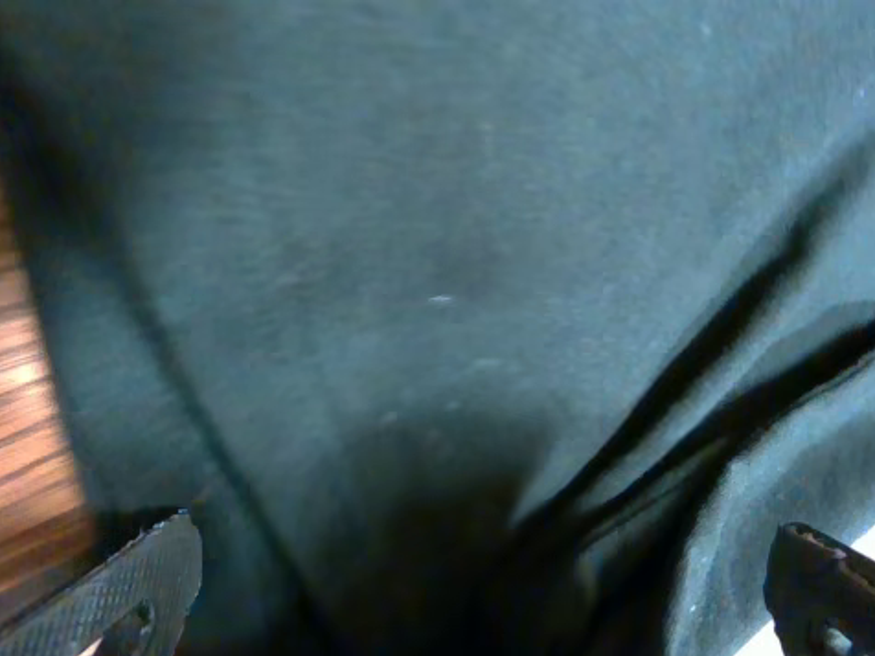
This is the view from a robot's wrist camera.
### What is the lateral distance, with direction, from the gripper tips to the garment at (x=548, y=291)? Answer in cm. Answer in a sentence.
In the left-right direction, the garment at (x=548, y=291) is displaced from the claw by 1.4 cm to the right.

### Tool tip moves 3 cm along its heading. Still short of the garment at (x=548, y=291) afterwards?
Yes.

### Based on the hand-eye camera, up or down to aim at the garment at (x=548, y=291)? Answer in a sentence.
From the wrist cam's viewpoint, getting the tool on the garment at (x=548, y=291) means going up.

